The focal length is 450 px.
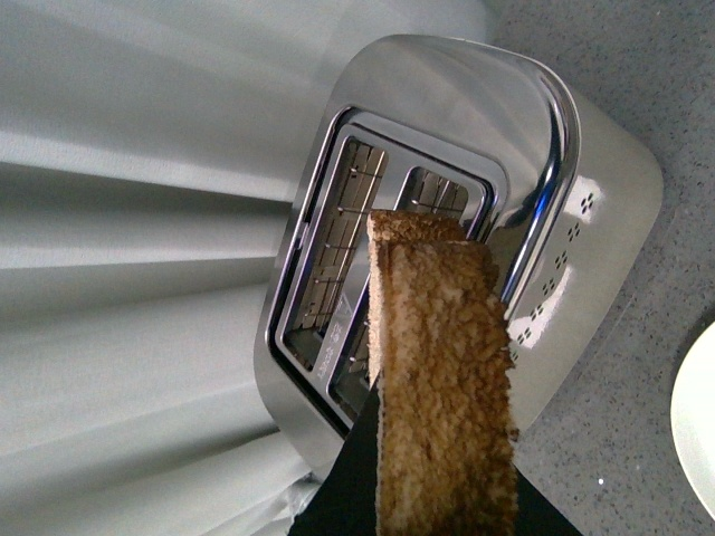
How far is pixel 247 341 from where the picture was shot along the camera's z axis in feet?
1.210

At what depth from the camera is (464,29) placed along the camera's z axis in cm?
37.6

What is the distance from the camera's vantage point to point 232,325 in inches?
14.13

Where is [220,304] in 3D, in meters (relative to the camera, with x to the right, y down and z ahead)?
(-0.111, 0.025, 0.359)

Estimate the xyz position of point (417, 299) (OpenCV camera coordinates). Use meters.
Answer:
(0.008, 0.004, 0.062)

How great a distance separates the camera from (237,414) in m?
0.464

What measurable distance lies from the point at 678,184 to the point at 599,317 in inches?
3.93

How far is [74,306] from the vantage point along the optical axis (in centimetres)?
29.9

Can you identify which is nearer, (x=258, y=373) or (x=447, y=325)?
(x=447, y=325)

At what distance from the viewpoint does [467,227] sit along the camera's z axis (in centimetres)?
19.1

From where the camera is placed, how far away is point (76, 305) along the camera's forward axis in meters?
0.300

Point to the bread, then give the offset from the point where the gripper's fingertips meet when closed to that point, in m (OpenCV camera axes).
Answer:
(441, 379), offset (0.003, -0.008, -0.041)

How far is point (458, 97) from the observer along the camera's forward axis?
0.195 m

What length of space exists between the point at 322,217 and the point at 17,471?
1.011ft

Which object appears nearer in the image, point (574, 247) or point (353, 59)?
point (574, 247)

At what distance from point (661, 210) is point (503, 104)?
18.5 centimetres

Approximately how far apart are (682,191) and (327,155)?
230mm

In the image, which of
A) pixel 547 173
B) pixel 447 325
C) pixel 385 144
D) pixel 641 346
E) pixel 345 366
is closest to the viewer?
pixel 447 325
